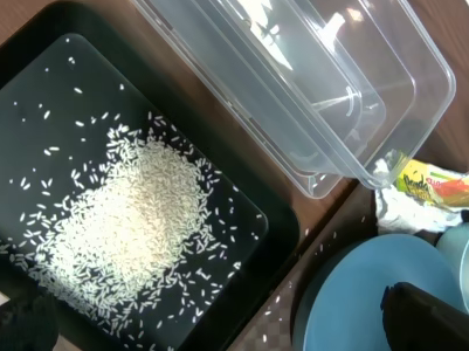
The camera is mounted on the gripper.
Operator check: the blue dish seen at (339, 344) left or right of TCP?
right
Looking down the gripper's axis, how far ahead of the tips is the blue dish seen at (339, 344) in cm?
20.1 cm
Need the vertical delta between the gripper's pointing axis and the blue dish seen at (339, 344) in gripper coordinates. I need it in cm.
down 26.0 cm
